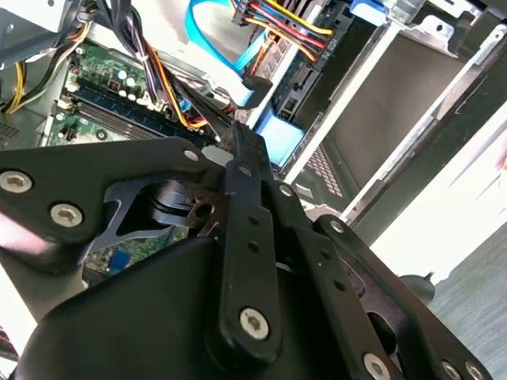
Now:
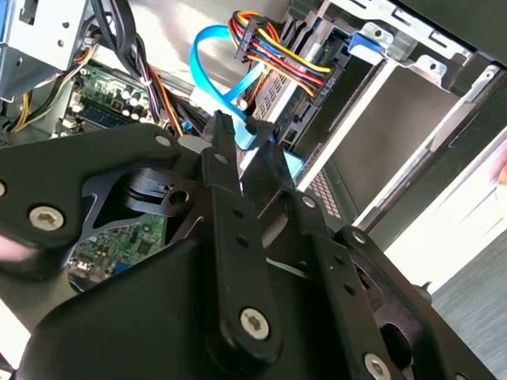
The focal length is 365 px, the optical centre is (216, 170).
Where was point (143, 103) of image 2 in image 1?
[140, 83]
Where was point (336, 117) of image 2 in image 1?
[337, 84]
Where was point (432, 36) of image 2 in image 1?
out of view
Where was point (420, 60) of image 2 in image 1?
[426, 21]
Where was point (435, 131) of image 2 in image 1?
[442, 97]
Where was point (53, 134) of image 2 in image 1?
[49, 117]
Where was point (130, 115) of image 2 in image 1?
[127, 96]
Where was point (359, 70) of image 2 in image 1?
[362, 31]
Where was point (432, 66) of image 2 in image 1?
[439, 28]
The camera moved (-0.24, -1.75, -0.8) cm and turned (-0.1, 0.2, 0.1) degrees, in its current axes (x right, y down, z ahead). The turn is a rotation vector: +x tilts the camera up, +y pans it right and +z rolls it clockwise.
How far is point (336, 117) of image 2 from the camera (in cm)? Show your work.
Match in image 1: (337, 84)
Lens distortion: small
With the camera's turn undone = (337, 84) rotated by (0.1, -0.2, -0.1) degrees = (335, 83)
Parallax in y = 83 - 117 = -34 px
Pixels from centre = 83 - 170 = -87 px
Depth = (focal length * move down - pixels from centre * move ahead) / parallax = (365 * (-1.75) - (-87) * (-0.8)) / (-34) = (-638.75 - 69.6) / (-34) = -708.35 / (-34) = 20.8 cm
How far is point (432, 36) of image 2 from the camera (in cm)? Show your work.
Match in image 1: out of view, so can't triangulate
Estimated depth ≈ 17.1 cm
